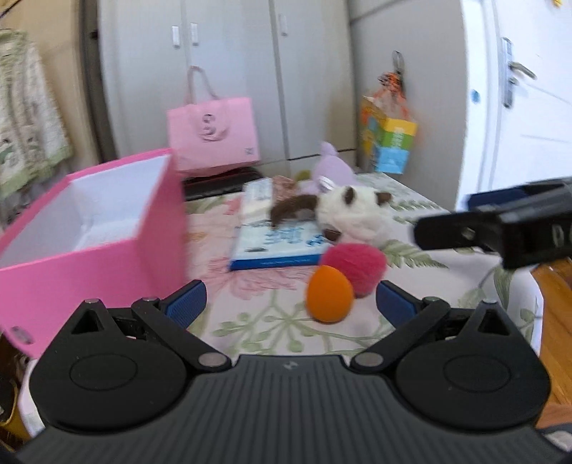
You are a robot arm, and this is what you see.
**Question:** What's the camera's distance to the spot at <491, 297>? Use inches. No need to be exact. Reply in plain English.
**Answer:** From the lens, the spot at <491, 297> is about 8 inches away.

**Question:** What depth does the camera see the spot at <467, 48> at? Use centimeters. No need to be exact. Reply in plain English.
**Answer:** From where the picture was taken, the spot at <467, 48> is about 46 centimeters away.

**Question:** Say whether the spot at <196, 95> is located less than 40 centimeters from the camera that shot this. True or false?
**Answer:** False.

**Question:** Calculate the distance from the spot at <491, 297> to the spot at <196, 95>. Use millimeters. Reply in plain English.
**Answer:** The spot at <491, 297> and the spot at <196, 95> sit about 1061 millimeters from each other.

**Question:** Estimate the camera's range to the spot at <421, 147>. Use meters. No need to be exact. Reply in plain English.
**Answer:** The distance between the lens and the spot at <421, 147> is 0.77 meters.

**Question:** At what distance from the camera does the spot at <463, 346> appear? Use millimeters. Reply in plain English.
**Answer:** Looking through the camera, the spot at <463, 346> is about 57 millimeters away.

